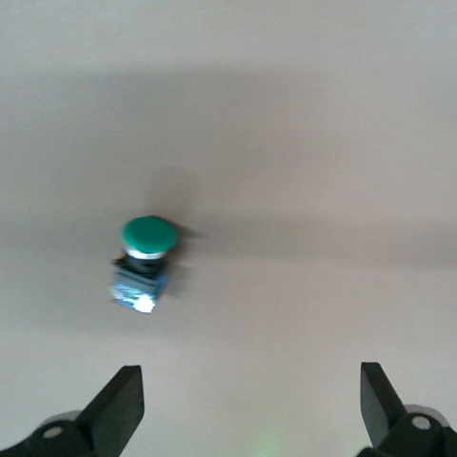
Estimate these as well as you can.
How far to the left or right of where the gripper is pointing is the green button (centimetres)? Answer in JSON. Positive means right.
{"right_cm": -8.8}

up or down in the picture so the gripper points at the green button
Answer in JSON.
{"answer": "up"}

With 20 cm more along my pointing direction, would I still be short of the green button? Answer in JSON.
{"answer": false}

